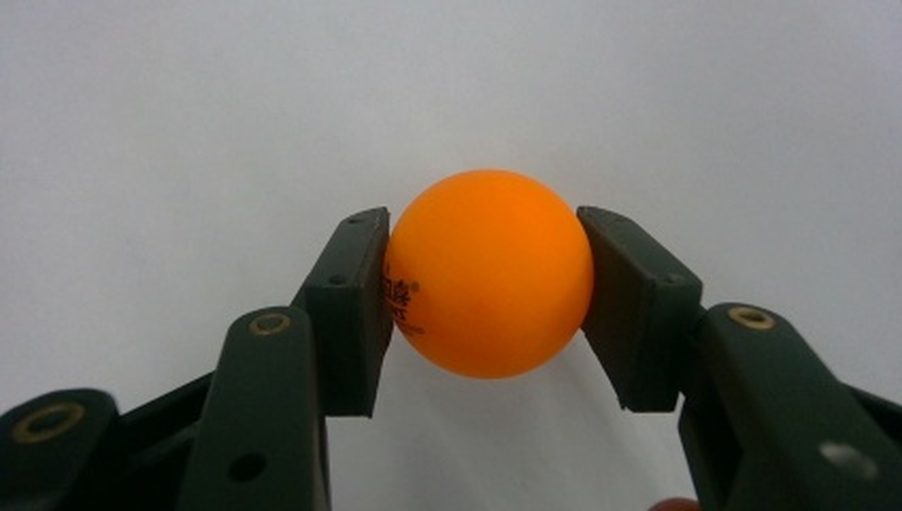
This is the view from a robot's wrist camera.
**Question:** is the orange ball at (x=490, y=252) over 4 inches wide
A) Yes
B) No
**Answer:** B) No

